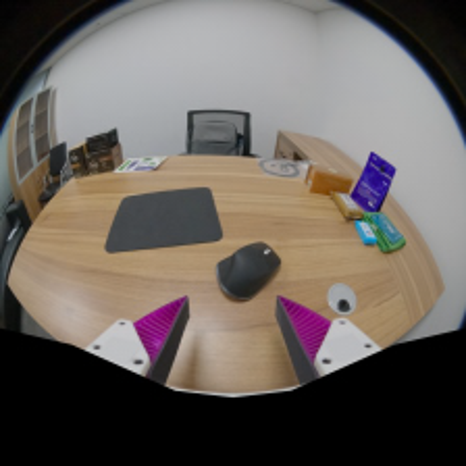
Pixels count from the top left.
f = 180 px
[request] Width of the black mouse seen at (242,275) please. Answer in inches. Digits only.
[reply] 2.5
